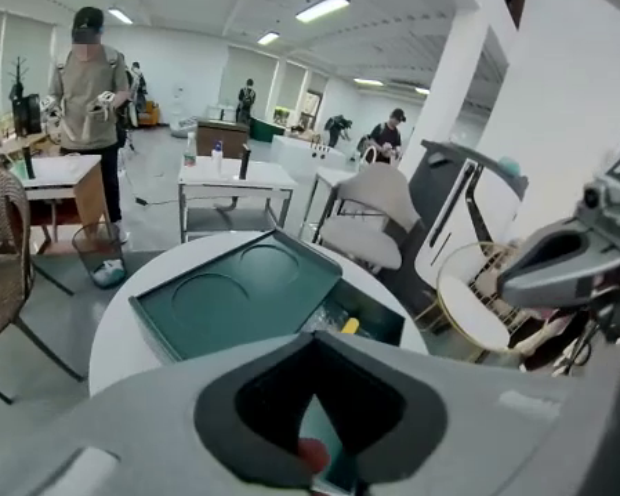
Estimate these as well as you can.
Give me the range from the camera to the box @ 245,296.
A: 13 cm
B: 24 cm
C: 7 cm
D: 4 cm
B
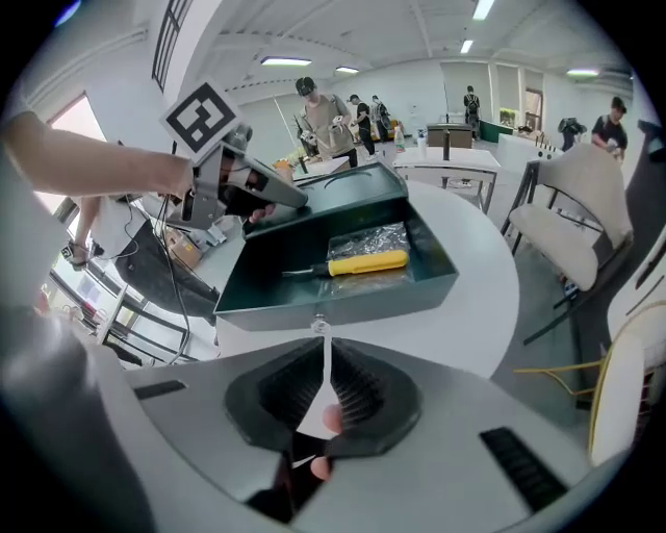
Give me the range from the camera to the box @ 343,307.
A: 50 cm
B: 14 cm
C: 21 cm
D: 33 cm
B
